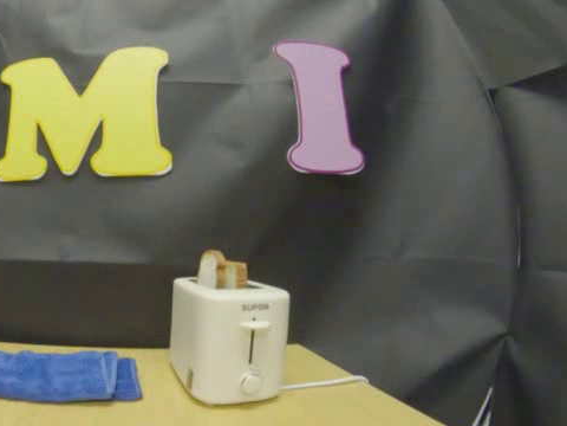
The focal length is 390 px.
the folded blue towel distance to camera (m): 0.397
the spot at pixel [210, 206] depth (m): 0.702
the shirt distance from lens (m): Not in the image
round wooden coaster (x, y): Not in this picture
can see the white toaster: Yes
